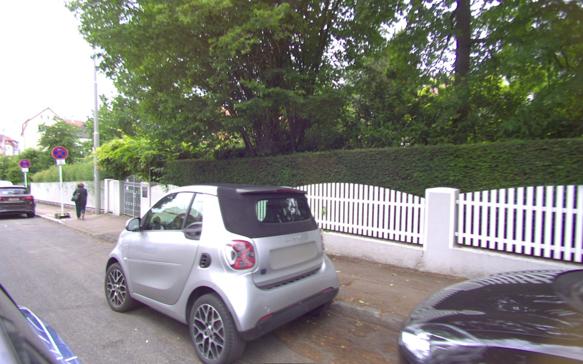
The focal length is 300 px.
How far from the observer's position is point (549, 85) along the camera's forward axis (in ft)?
16.2

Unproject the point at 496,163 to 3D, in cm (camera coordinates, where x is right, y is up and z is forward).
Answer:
(322, 26, 466)

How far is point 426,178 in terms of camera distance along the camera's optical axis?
211 inches

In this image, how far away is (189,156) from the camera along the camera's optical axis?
13157 millimetres

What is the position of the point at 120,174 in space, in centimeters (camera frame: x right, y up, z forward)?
(-733, 28, 1332)

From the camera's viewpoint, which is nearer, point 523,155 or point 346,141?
point 523,155

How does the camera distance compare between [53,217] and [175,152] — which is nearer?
[175,152]

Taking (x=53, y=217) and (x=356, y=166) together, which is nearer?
(x=356, y=166)

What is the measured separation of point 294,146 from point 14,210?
14.2 m

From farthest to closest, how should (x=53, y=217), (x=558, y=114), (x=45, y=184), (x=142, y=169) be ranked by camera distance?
(x=45, y=184) → (x=53, y=217) → (x=142, y=169) → (x=558, y=114)

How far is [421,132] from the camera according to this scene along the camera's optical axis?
669cm

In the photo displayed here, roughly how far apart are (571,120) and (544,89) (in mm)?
1091

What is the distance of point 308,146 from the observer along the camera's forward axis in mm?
9487

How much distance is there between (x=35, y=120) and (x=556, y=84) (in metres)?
96.7

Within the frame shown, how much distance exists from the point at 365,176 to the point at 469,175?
1.77 m

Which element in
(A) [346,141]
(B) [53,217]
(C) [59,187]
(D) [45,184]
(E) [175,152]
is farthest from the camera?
(D) [45,184]

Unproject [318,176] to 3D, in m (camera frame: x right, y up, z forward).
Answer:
(0.70, 0.10, 6.71)

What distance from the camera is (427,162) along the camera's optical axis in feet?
17.4

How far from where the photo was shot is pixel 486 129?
644 centimetres

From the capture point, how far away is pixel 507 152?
4563mm

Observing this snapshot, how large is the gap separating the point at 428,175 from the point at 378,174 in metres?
0.89

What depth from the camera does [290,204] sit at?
10.1ft

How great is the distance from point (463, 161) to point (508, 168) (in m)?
0.61
